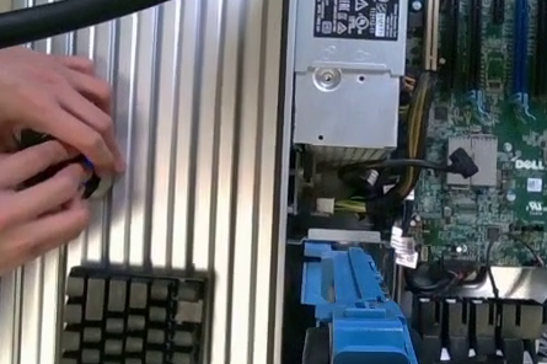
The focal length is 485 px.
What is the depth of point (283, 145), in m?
0.286
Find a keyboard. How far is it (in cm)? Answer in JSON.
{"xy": [129, 341], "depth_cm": 42.5}
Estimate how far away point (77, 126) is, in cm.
39.7
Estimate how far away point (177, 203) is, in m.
0.462
